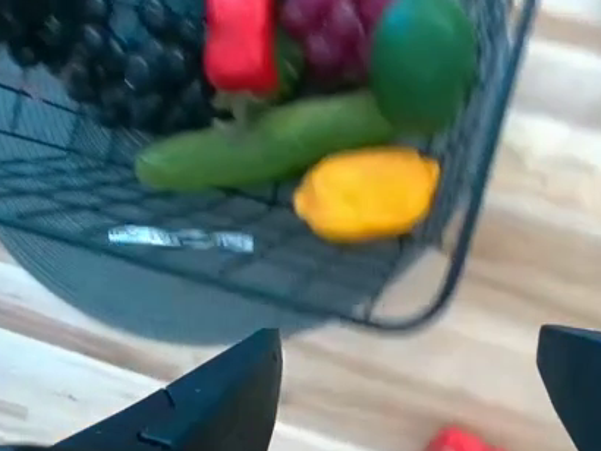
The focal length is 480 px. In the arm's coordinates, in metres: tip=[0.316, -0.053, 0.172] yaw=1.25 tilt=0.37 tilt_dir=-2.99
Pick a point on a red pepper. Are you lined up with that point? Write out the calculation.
Red pepper: at (239, 65)
Spot straight below the gripper: (435, 285)
Offset right in the picture ≈ -0.090 m
Offset up in the picture ≈ 0.108 m
Picture right, in the arm's axes = (cos(yaw), sin(yaw)) = (cos(1.25), sin(1.25)) = (0.315, 0.949)
Picture up, in the arm's axes = (-sin(yaw), cos(yaw)) = (-0.949, 0.315)
Move = offset right × picture right + offset up × picture up = -0.090 × (0.315, 0.949) + 0.108 × (-0.949, 0.315) = (-0.131, -0.051) m
Target = tip + move = (0.316, -0.053) + (-0.131, -0.051) = (0.185, -0.104) m
Length of the move = √((-0.131)² + (-0.051)²) = 0.141 m
Lined up (within 0.02 m)? 0.141 ≥ 0.02, so no
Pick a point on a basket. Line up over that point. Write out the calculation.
Basket: at (47, 183)
Spot straight below the gripper: (435, 285)
Offset right in the picture ≈ -0.255 m
Offset up in the picture ≈ 0.064 m
Picture right, in the arm's axes = (cos(yaw), sin(yaw)) = (cos(1.25), sin(1.25)) = (0.315, 0.949)
Picture up, in the arm's axes = (-sin(yaw), cos(yaw)) = (-0.949, 0.315)
Move = offset right × picture right + offset up × picture up = -0.255 × (0.315, 0.949) + 0.064 × (-0.949, 0.315) = (-0.141, -0.222) m
Target = tip + move = (0.316, -0.053) + (-0.141, -0.222) = (0.175, -0.275) m
Length of the move = √((-0.141)² + (-0.222)²) = 0.263 m
Lined up to begin with (within 0.02 m)? 0.263 ≥ 0.02, so no
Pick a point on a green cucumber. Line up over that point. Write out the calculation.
Green cucumber: at (230, 158)
Spot straight below the gripper: (435, 285)
Offset right in the picture ≈ -0.111 m
Offset up in the picture ≈ 0.072 m
Picture right, in the arm's axes = (cos(yaw), sin(yaw)) = (cos(1.25), sin(1.25)) = (0.315, 0.949)
Picture up, in the arm's axes = (-sin(yaw), cos(yaw)) = (-0.949, 0.315)
Move = offset right × picture right + offset up × picture up = -0.111 × (0.315, 0.949) + 0.072 × (-0.949, 0.315) = (-0.103, -0.083) m
Target = tip + move = (0.316, -0.053) + (-0.103, -0.083) = (0.213, -0.136) m
Length of the move = √((-0.103)² + (-0.083)²) = 0.132 m
Lined up to begin with (within 0.02 m)? 0.132 ≥ 0.02, so no
